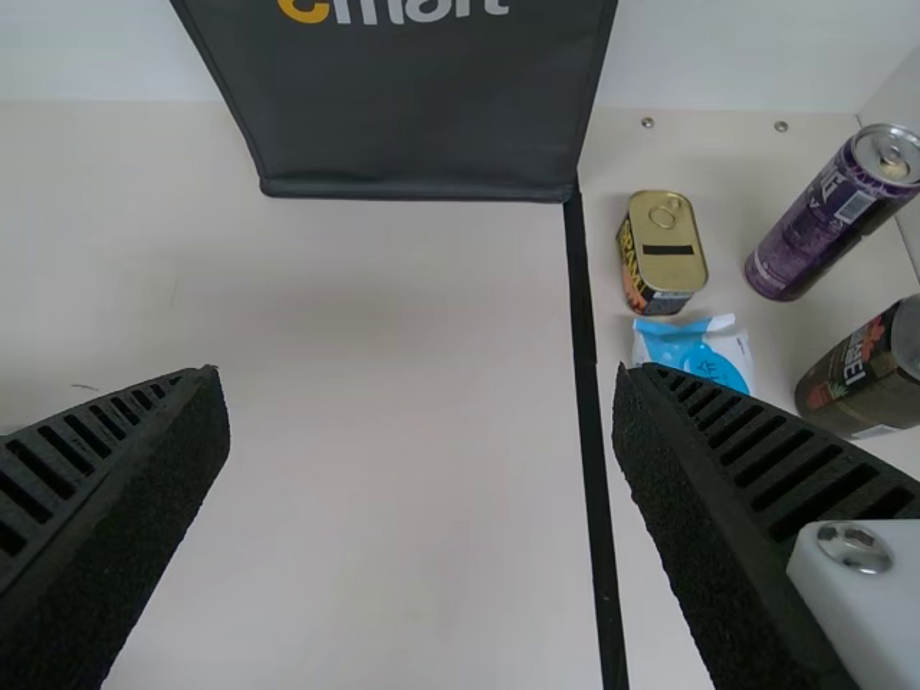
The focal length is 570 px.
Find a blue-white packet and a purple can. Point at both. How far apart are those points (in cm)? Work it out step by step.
Blue-white packet: at (710, 348), depth ≈ 42.1 cm
Purple can: at (870, 178), depth ≈ 37.2 cm
Gap in the image plane ≈ 14.2 cm
Depth gap = 42.1 − 37.2 = 4.9 cm
Total distance = √(gap in the image plane² + depth gap²) = √(14.2² + 4.9²) = 15.0 cm
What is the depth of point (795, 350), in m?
0.482
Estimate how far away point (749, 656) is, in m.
0.063
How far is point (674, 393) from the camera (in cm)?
10.0
